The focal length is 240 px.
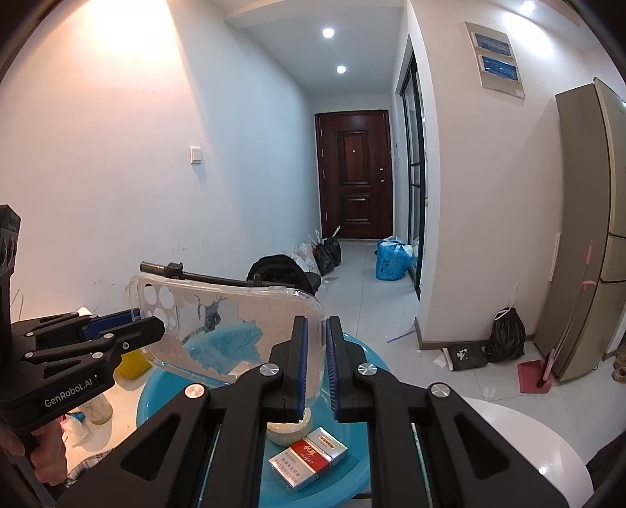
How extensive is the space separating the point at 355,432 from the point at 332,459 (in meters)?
0.055

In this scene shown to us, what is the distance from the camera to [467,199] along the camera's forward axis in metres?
1.036

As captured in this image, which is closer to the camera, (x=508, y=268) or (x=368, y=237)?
(x=508, y=268)

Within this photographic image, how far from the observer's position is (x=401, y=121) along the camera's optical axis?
2413 millimetres

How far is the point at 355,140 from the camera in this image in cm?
336.6

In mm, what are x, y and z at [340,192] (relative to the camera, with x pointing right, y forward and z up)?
(461, 3713, 1104)

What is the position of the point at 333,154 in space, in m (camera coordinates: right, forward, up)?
(0.351, 3.524, 1.682)

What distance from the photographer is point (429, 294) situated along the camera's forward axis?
1305 mm

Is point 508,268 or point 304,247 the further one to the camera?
point 304,247

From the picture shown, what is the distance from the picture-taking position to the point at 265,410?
6.2 cm

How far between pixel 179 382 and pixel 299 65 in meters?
2.953

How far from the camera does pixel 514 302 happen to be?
1.118m

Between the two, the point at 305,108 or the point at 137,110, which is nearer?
the point at 137,110

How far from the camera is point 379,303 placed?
6.596 ft

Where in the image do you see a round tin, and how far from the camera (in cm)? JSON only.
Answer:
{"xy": [287, 428], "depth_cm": 25.0}

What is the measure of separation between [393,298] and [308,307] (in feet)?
6.901

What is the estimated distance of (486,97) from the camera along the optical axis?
2.604 feet

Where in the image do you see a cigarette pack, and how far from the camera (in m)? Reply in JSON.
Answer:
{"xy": [308, 462], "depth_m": 0.213}

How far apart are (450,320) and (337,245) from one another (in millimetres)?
1740
